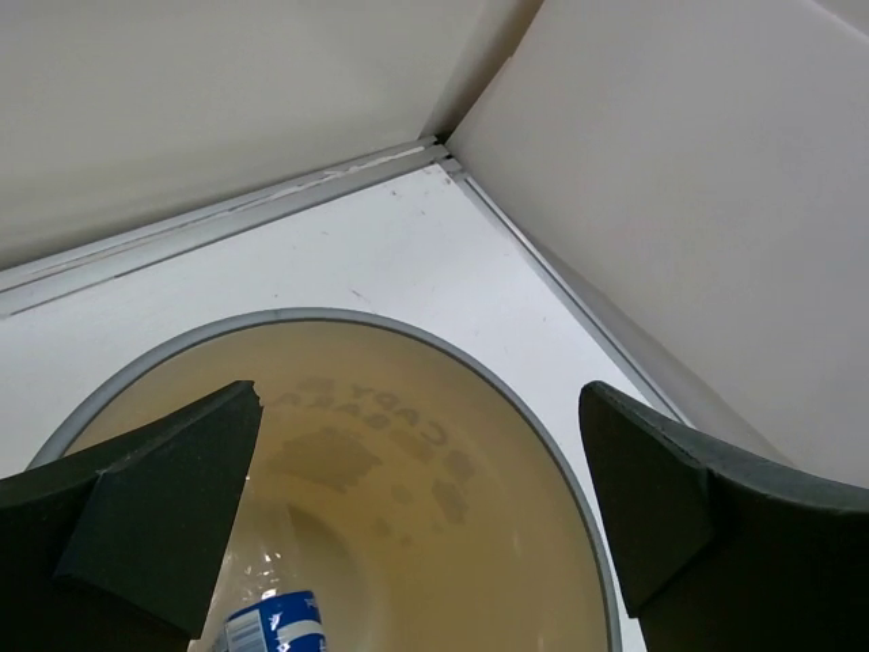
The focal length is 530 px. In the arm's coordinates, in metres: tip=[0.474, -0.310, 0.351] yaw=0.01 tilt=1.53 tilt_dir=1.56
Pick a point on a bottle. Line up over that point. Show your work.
Bottle: at (264, 610)
Where the gripper would land: (237, 593)
Gap right in the picture ≈ 0.010 m
Gap up in the picture ≈ -0.020 m
Picture right, in the arm's axes = (cos(yaw), sin(yaw)) = (cos(0.01), sin(0.01)) = (1.000, 0.010)
Picture up, in the arm's axes = (-sin(yaw), cos(yaw)) = (-0.010, 1.000)
Move = gap right × picture right + gap up × picture up = 0.010 × (1.000, 0.010) + (-0.020) × (-0.010, 1.000) = (0.010, -0.020) m
Target = tip + move = (0.474, -0.310) + (0.010, -0.020) = (0.484, -0.330) m
Length of the move = √(0.010² + (-0.020)²) = 0.022 m
Lined up before the move (within 0.02 m)? 0.022 ≥ 0.02, so no
